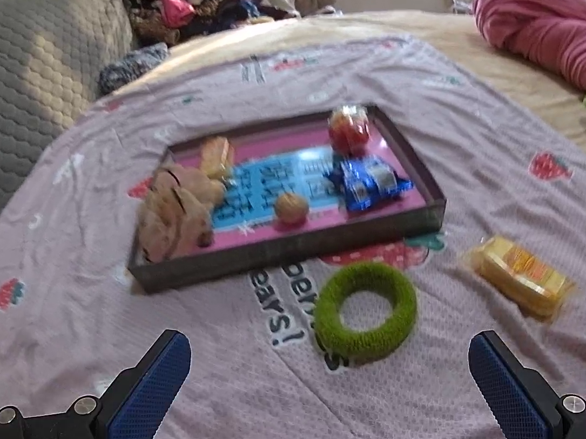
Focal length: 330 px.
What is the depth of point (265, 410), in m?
0.20
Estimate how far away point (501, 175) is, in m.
0.35
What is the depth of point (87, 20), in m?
0.83
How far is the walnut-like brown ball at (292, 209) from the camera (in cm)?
31.1
